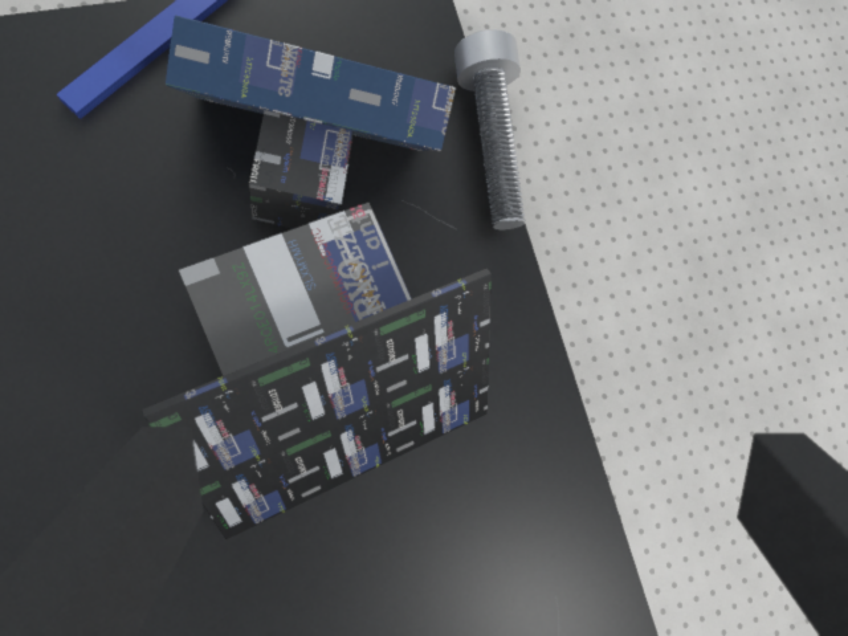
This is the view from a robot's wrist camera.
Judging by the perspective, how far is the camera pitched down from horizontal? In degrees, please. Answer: 74°.
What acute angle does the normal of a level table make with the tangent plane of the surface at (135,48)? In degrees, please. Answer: 90°.
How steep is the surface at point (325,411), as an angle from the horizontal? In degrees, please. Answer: 53°.
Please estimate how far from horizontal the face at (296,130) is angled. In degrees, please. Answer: 0°.
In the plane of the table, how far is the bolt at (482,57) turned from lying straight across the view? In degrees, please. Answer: 83°.
